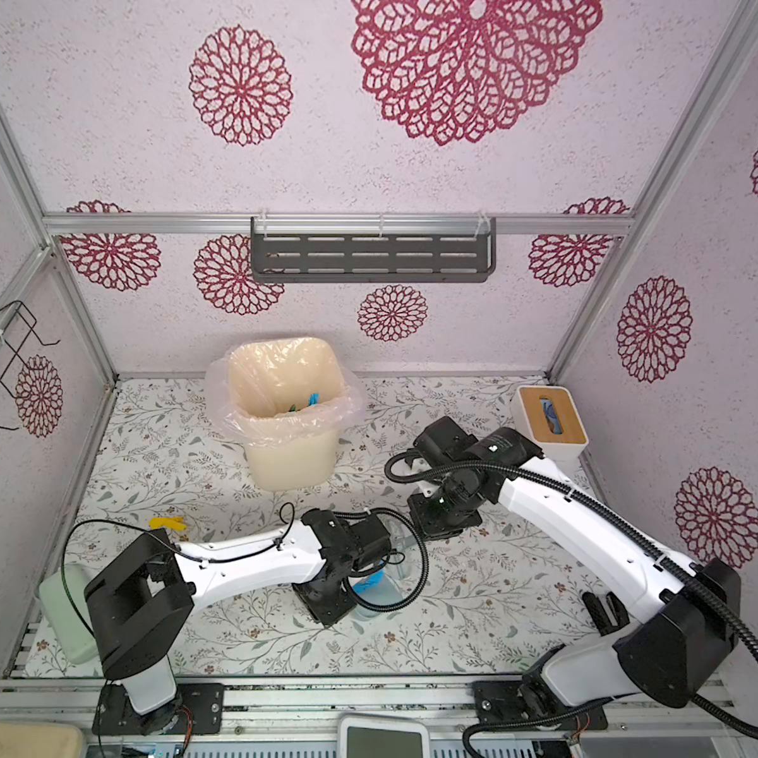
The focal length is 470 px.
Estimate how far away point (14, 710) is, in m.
0.767
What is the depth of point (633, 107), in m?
0.806
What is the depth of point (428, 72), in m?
0.763
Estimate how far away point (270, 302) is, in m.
1.113
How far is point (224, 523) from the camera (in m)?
0.969
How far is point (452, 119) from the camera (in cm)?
81.7
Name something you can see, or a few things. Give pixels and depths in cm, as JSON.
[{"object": "white digital clock", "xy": [360, 735], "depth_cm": 69.8}, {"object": "cream sponge block", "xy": [60, 740], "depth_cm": 69.7}]
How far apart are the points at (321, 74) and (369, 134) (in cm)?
12.3
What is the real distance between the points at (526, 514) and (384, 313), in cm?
72.4
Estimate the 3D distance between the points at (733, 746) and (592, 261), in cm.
91.4
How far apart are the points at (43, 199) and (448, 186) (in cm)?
78.4
